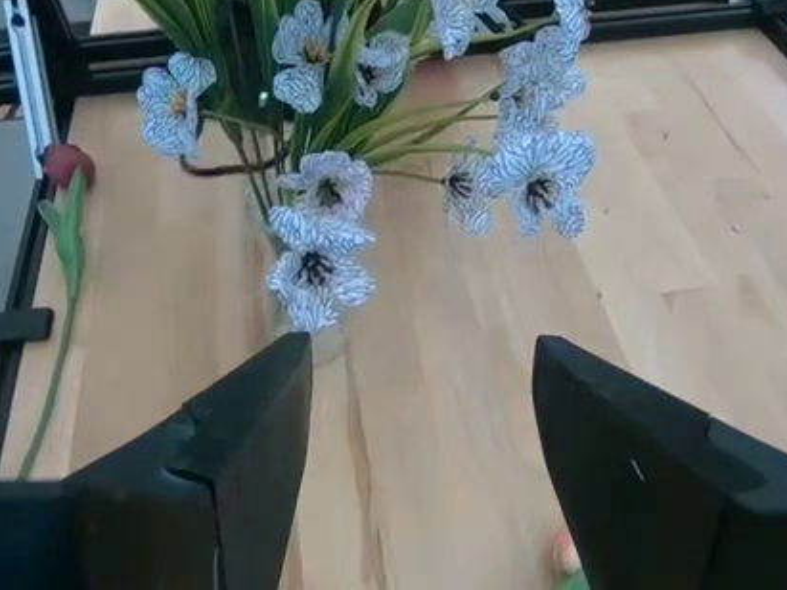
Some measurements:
Distance from the claw tips to the long stem at (69, 313) is estimated at 16.3 in.
